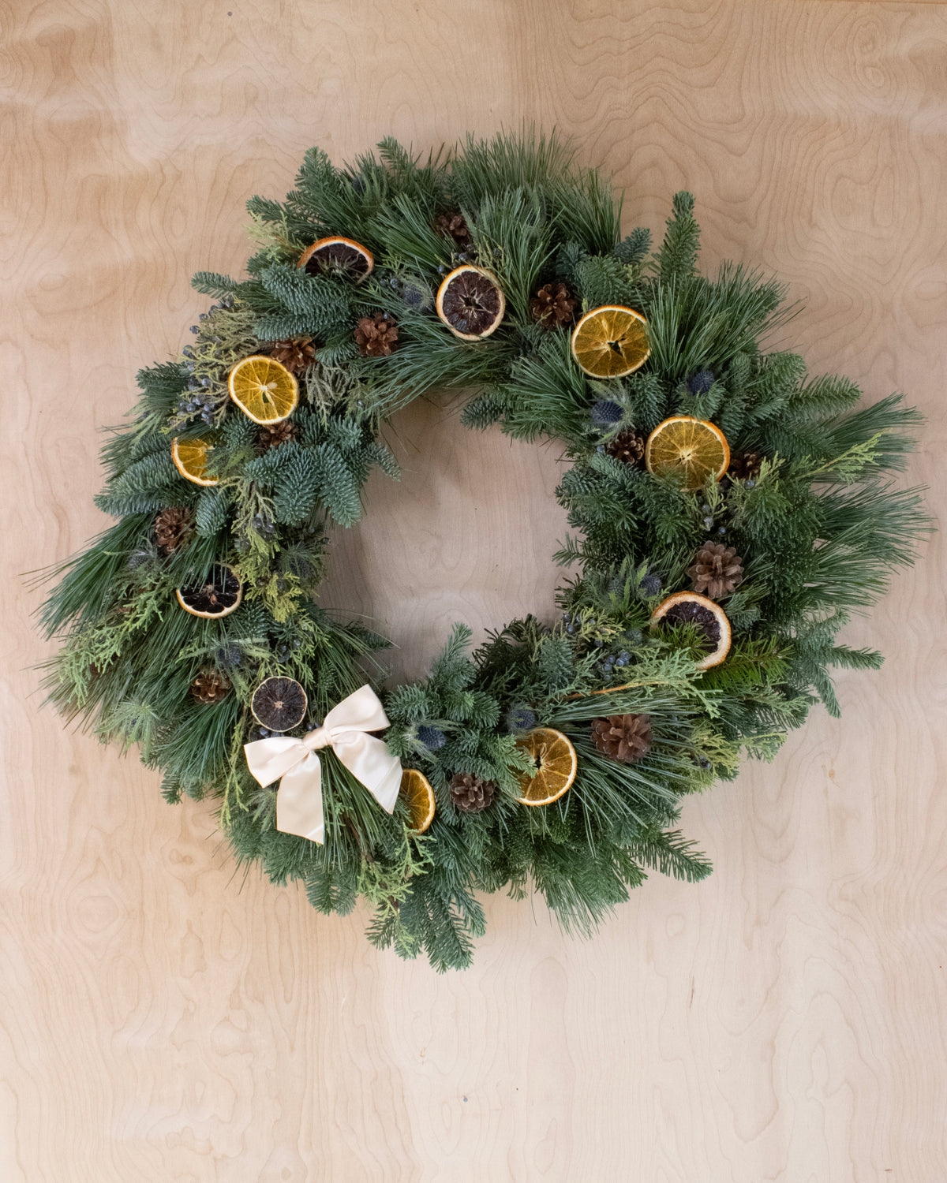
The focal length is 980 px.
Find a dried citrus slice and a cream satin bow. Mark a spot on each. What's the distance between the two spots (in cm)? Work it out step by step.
Dried citrus slice: at (688, 449), depth ≈ 72.4 cm
Cream satin bow: at (309, 766), depth ≈ 74.7 cm
Offset across the image ≈ 37.1 cm
Depth offset = 74.7 − 72.4 = 2.3 cm
Distance = √(offset across the image² + depth offset²) = √(37.1² + 2.3²) = 37.2 cm
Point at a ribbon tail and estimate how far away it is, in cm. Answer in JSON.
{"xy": [302, 801], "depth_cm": 74.2}
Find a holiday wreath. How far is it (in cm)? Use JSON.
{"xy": [546, 697], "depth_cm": 74.7}
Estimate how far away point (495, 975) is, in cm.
86.0
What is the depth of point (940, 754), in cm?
86.7
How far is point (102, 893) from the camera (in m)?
0.86
